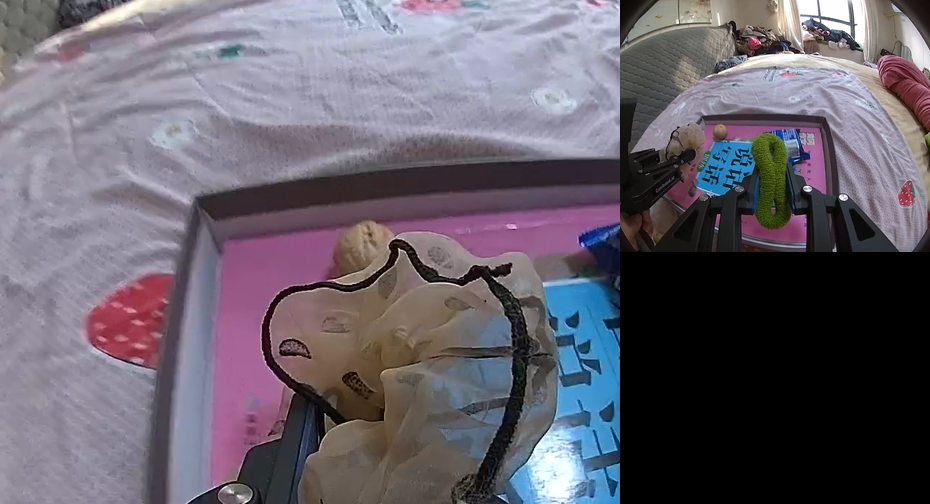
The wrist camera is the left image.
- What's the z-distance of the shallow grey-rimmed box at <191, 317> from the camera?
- Close to 18.1 cm.
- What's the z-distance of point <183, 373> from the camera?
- Close to 16.4 cm.
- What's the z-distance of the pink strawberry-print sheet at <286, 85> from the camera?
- Close to 32.6 cm.
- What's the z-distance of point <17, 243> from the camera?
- Close to 25.6 cm.
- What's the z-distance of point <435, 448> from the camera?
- Close to 6.8 cm.
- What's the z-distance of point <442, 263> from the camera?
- Close to 9.8 cm.
